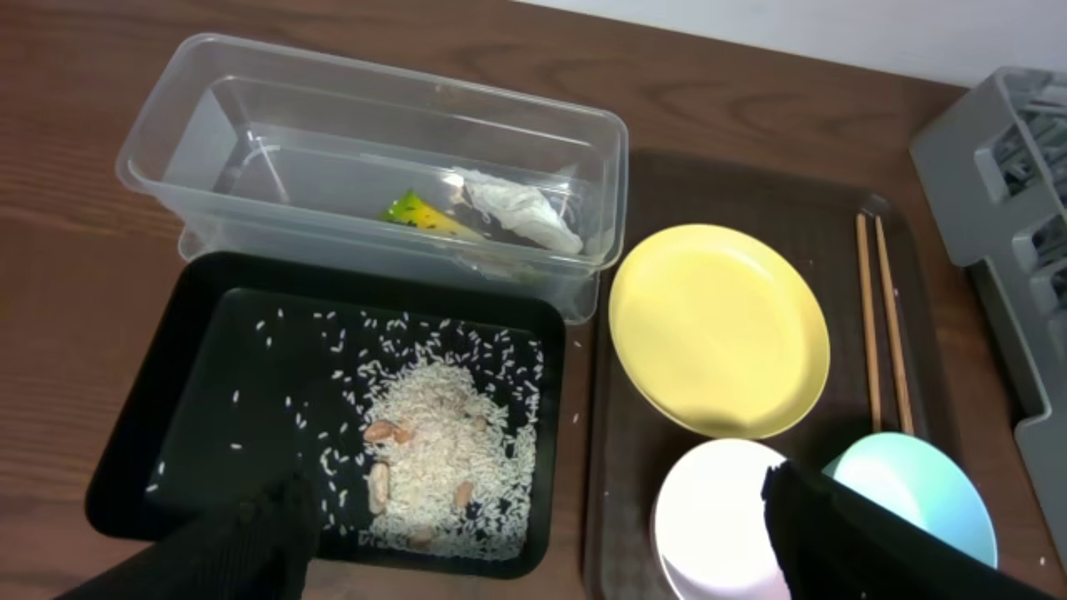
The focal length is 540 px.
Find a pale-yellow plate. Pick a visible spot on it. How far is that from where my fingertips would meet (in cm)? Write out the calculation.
Where the fingertips would meet: pixel (532, 492), depth ≈ 9.5 cm
Pale-yellow plate: pixel (721, 339), depth ≈ 44.5 cm
Ahead = object depth − fingertip depth = 44.5 − 9.5 = 35.0 cm
Right of the fingertips ≈ 15.1 cm
Down from the fingertips ≈ -0.2 cm
Distance = √(ahead² + right² + down²) = √(35.0² + 15.1² + (-0.2)²) = 38.1 cm
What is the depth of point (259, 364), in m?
0.383
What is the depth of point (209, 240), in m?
0.387
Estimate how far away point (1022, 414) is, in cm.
46.3
